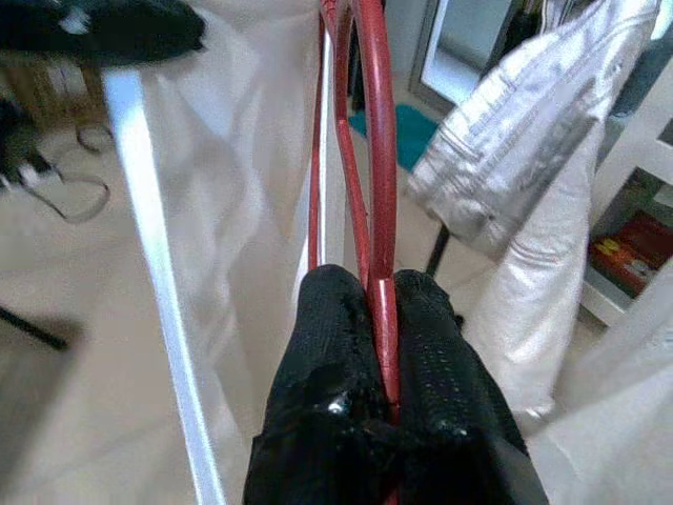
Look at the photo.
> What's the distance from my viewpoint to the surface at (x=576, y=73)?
366 mm
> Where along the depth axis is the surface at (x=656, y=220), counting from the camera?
999 mm
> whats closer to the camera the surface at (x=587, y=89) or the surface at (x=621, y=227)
the surface at (x=587, y=89)
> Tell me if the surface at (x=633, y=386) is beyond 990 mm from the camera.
no
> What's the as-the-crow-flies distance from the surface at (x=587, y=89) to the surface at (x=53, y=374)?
1054 mm
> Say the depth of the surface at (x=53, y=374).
903 mm
